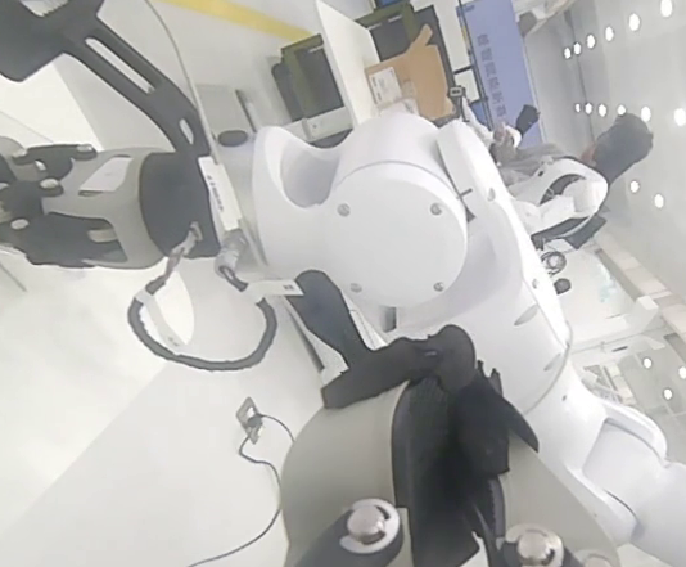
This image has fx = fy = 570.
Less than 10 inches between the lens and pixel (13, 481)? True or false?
False

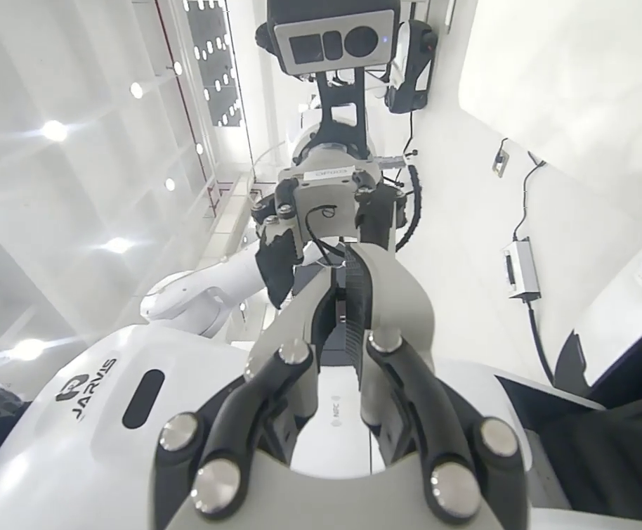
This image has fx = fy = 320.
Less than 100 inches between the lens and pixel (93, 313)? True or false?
False

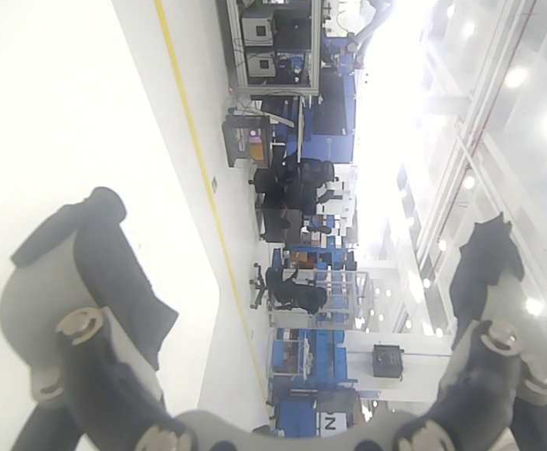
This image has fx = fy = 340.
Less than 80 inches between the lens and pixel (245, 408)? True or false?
False

